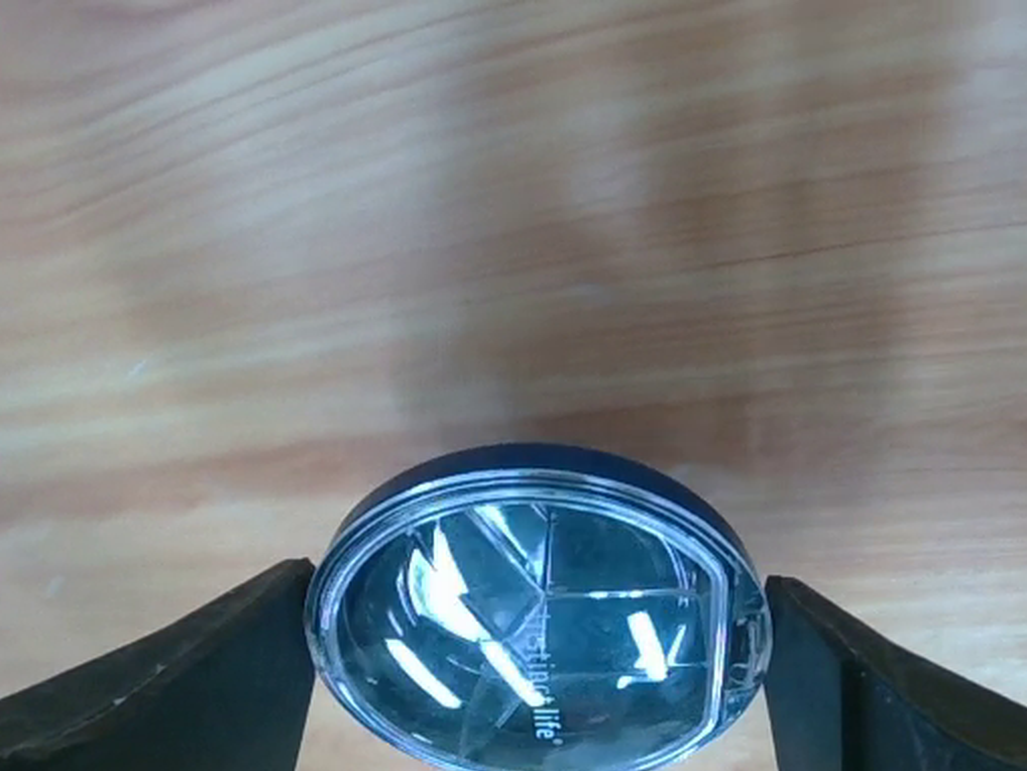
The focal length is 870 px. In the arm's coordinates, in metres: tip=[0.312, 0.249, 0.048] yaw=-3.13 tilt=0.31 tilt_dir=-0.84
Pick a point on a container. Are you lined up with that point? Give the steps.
Container: at (537, 626)
Going straight down, the gripper lands at: (540, 584)
Offset right in the picture ≈ 0.001 m
Offset up in the picture ≈ -0.002 m
Picture right, in the arm's axes = (cos(yaw), sin(yaw)) = (cos(-3.13), sin(-3.13)) = (-1.000, -0.012)
Picture up, in the arm's axes = (-sin(yaw), cos(yaw)) = (0.012, -1.000)
Move = offset right * picture right + offset up * picture up = 0.001 * (-1.000, -0.012) + (-0.002) * (0.012, -1.000) = (-0.001, 0.002) m
Goal = tip + move = (0.312, 0.249) + (-0.001, 0.002) = (0.311, 0.251) m
Distance to move = sqrt((-0.001)^2 + 0.002^2) = 0.002 m
Lined up (within 0.02 m)? 0.002 < 0.02, so yes
